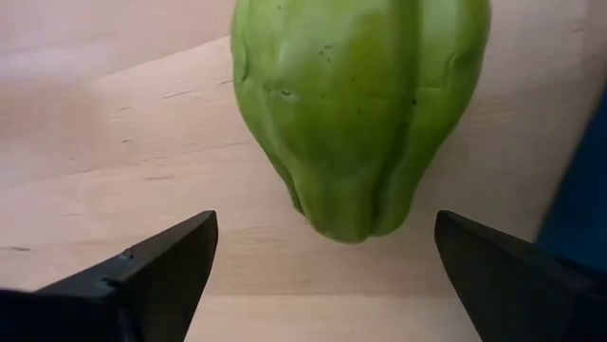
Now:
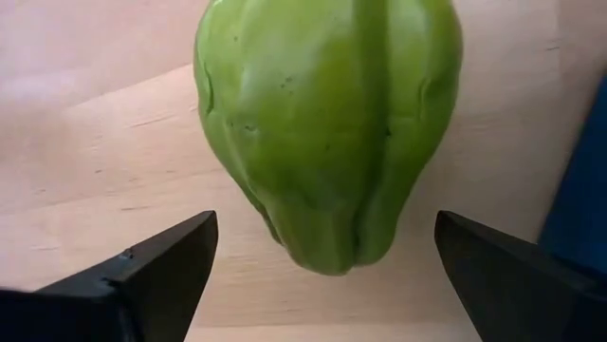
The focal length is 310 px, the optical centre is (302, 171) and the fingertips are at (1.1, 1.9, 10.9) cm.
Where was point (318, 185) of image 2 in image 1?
[346, 150]
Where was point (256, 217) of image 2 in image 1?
[276, 187]
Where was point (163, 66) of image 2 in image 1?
[193, 41]
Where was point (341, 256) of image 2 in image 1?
[359, 226]
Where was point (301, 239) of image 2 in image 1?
[323, 207]
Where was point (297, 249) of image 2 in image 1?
[318, 216]
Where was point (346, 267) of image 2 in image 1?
[363, 237]
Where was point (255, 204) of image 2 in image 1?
[280, 172]
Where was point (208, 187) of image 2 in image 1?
[229, 160]
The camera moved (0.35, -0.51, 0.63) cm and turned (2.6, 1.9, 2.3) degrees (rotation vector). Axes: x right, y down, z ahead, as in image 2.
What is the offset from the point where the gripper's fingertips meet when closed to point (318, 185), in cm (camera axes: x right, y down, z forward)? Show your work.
Same point in image 1: (346, 150)
Lens distortion: small
With the camera's turn undone = (346, 150) rotated by (-2.6, -1.9, -2.3) degrees = (335, 163)
Parallax in y = 163 - 185 = -22 px
Pixels from centre = 163 - 171 = -8 px
Depth = (focal length × move down - pixels from centre × move ahead) / parallax = (310 × (-0.51) - (-8) × 0.63) / (-22) = (-158.1 - (-5.04)) / (-22) = -153.06 / (-22) = 7.0 cm
Right of the camera = (x - centre x) × depth / focal length = (318 - 302) × 7.0 / 310 = 0.4 cm
Down from the camera = (y - centre y) × depth / focal length = (185 - 171) × 7.0 / 310 = 0.3 cm
From the fingertips = (right, down, depth) - fingertips = (0.4, 0.3, 7.0) - (1.1, 1.9, 10.9) = (-0.7, -1.6, -3.9) cm
Between the fingers? no
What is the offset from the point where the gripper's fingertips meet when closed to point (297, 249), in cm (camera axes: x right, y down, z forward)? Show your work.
Same point in image 1: (318, 216)
Lens distortion: small
With the camera's turn undone = (318, 216) rotated by (-2.6, -1.9, -2.3) degrees = (310, 230)
Parallax in y = 230 - 249 = -19 px
Pixels from centre = 230 - 171 = 59 px
Depth = (focal length × move down - pixels from centre × move ahead) / parallax = (310 × (-0.51) - 59 × 0.63) / (-19) = (-158.1 - 37.17) / (-19) = -195.27 / (-19) = 10.3 cm
Right of the camera = (x - centre x) × depth / focal length = (297 - 302) × 10.3 / 310 = -0.2 cm
Down from the camera = (y - centre y) × depth / focal length = (249 - 171) × 10.3 / 310 = 2.6 cm
From the fingertips = (right, down, depth) - fingertips = (-0.2, 2.6, 10.3) - (1.1, 1.9, 10.9) = (-1.3, 0.7, -0.6) cm
Between the fingers? yes
